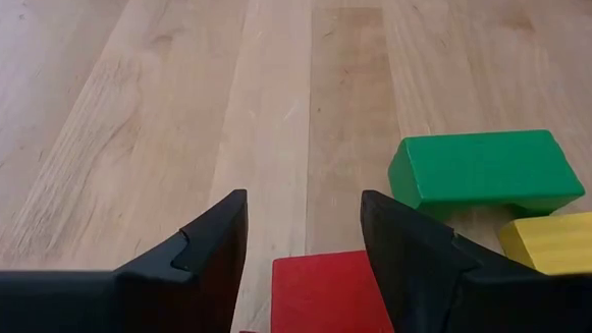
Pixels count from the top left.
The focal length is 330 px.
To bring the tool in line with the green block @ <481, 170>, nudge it right.
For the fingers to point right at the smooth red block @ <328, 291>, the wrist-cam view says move down.
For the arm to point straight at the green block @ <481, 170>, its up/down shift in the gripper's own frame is 0.6 centimetres up.
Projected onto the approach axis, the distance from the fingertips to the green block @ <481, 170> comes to 2.1 centimetres.
